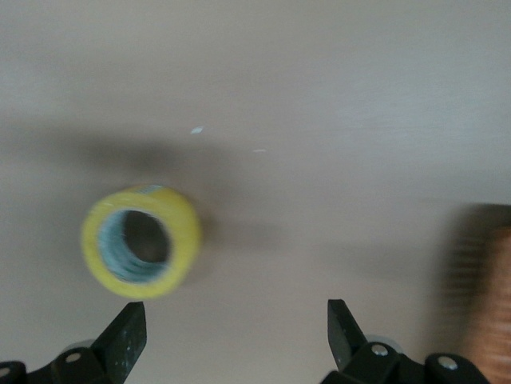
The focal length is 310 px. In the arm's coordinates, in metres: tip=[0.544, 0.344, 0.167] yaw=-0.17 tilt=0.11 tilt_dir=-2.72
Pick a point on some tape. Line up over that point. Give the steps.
Tape: at (132, 278)
Spot straight below the gripper: (259, 220)
Offset right in the image ≈ -0.132 m
Offset up in the image ≈ -0.053 m
Image right, in the arm's axes = (cos(yaw), sin(yaw)) = (cos(-0.17), sin(-0.17)) = (0.986, -0.169)
Image up, in the arm's axes = (-sin(yaw), cos(yaw)) = (0.169, 0.986)
Move = offset right * image right + offset up * image up = -0.132 * (0.986, -0.169) + (-0.053) * (0.169, 0.986) = (-0.139, -0.030) m
Target = tip + move = (0.544, 0.344) + (-0.139, -0.030) = (0.405, 0.314) m
Length of the move = sqrt((-0.139)^2 + (-0.030)^2) = 0.142 m
Lined up to begin with (within 0.02 m)? 0.142 >= 0.02, so no
